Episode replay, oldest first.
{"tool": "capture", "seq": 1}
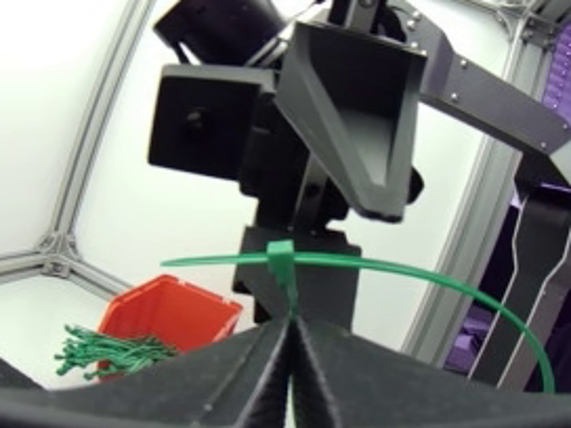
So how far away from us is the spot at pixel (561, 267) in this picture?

Along the camera's viewing axis, the spot at pixel (561, 267) is 35.5 cm out.

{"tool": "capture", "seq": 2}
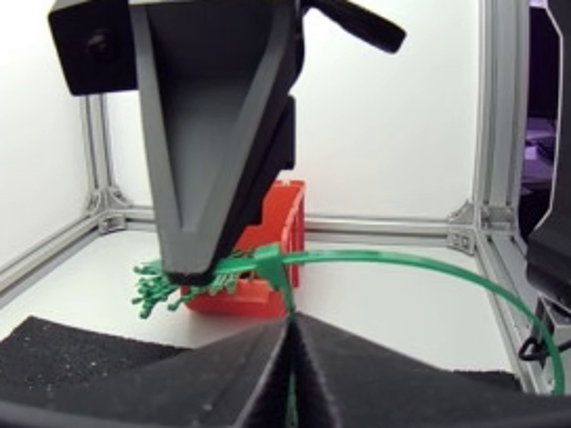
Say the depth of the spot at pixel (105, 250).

The camera sees the spot at pixel (105, 250) at a depth of 80.3 cm.

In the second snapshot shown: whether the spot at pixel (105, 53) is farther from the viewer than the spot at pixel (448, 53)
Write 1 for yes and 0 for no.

0

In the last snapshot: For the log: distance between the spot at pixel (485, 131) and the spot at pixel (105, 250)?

The estimated distance from the spot at pixel (105, 250) to the spot at pixel (485, 131) is 67.5 cm.

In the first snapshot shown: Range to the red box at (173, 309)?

The red box at (173, 309) appears at a camera distance of 73.8 cm.

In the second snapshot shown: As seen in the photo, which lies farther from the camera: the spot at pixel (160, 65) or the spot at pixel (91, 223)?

Checking the spot at pixel (160, 65) against the spot at pixel (91, 223), the farther from the camera turns out to be the spot at pixel (91, 223).

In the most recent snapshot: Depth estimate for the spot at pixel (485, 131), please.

The distance between the lens and the spot at pixel (485, 131) is 70.4 cm.

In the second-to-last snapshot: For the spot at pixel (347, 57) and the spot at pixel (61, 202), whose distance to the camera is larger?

Of the spot at pixel (347, 57) and the spot at pixel (61, 202), the more distant from the viewpoint is the spot at pixel (61, 202).

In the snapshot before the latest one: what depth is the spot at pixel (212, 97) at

The spot at pixel (212, 97) appears at a camera distance of 19.6 cm.

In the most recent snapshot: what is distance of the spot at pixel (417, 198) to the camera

The spot at pixel (417, 198) sits 80.0 cm from the camera.

